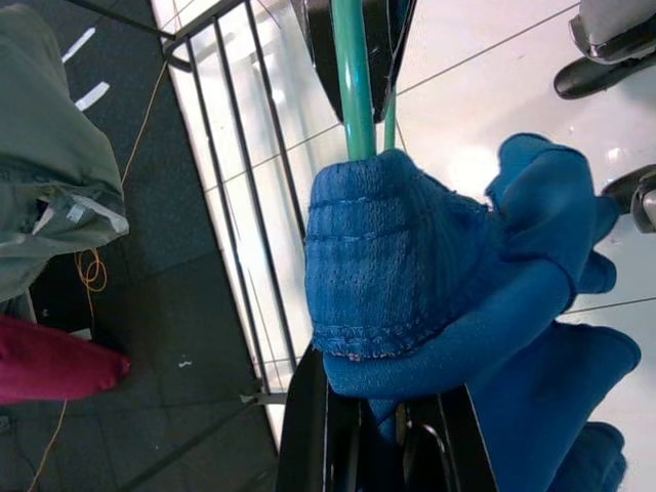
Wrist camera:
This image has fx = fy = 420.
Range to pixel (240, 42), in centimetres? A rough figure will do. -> 107 centimetres
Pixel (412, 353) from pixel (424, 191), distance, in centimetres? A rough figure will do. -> 3 centimetres
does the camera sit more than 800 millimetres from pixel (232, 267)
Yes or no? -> yes
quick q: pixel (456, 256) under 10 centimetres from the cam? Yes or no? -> yes
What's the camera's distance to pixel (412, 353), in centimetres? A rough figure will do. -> 7 centimetres
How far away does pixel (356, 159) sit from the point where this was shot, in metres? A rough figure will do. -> 0.08 metres
